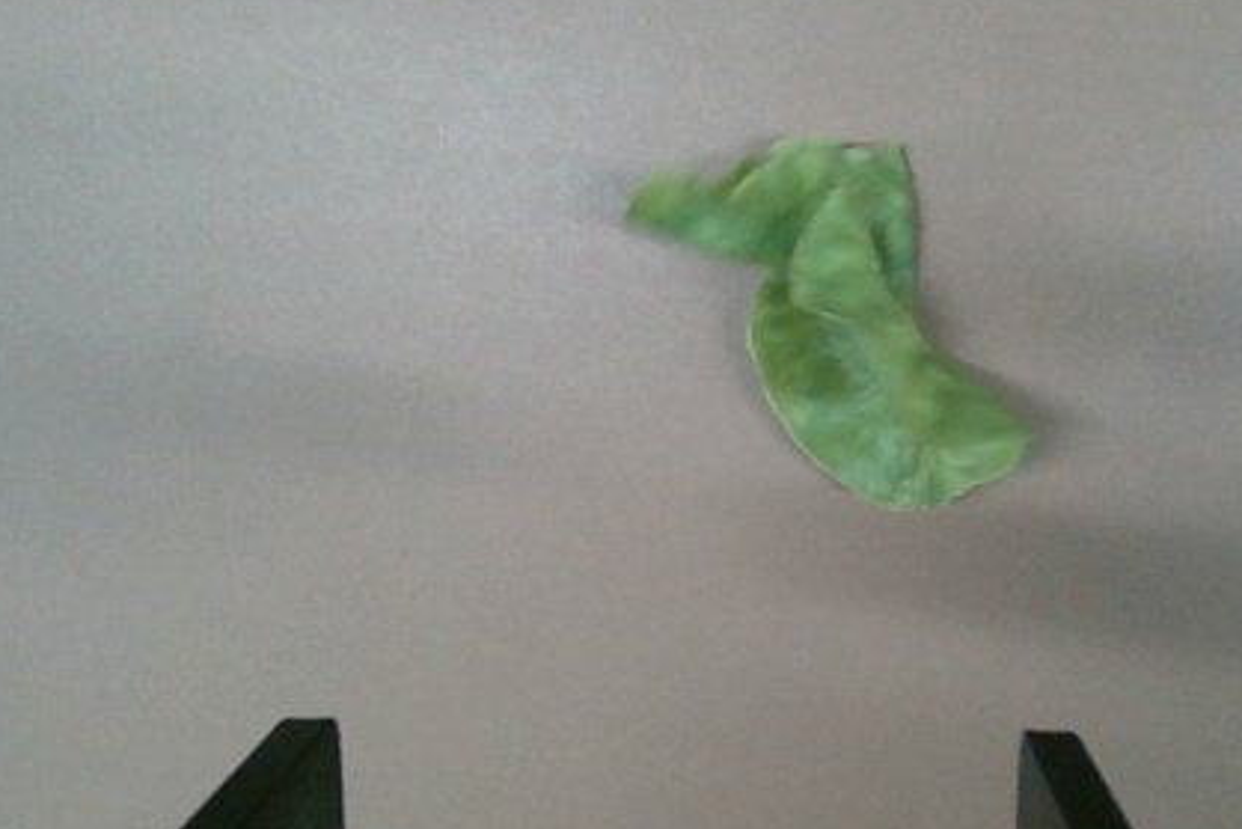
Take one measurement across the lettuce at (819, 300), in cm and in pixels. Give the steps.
True size ≈ 11.9 cm
Edge pixels: (754, 156), (914, 511)
Size in the image = √((914 − 754)² + (511 − 156)²) = 389 px
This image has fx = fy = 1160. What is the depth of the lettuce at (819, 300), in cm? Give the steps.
Distance from the camera = focal length × true size ÷ size in the image = 1160 × 11.9 ÷ 389 = 35.5 cm
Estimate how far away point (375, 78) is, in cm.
36.3
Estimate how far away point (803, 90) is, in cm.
35.2
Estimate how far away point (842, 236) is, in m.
0.342
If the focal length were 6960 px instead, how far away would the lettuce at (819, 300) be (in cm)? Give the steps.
Distance from the camera = focal length × true size ÷ size in the image = 6960 × 11.9 ÷ 389 = 212.9 cm
